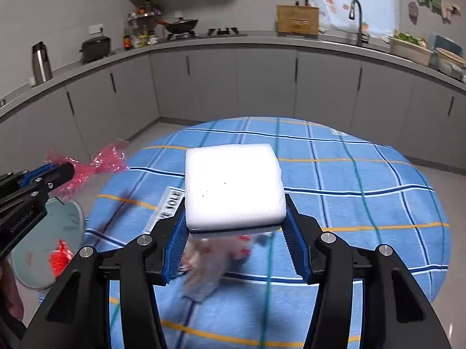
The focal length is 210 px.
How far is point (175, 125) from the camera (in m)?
1.881
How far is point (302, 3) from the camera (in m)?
1.379
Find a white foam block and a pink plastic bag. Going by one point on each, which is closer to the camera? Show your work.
White foam block: at (233, 185), depth ~ 11.2 cm
Pink plastic bag: at (109, 159), depth ~ 22.2 cm
Depths: 11.2 < 22.2
Closer to the camera: white foam block
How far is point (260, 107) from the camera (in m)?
1.479
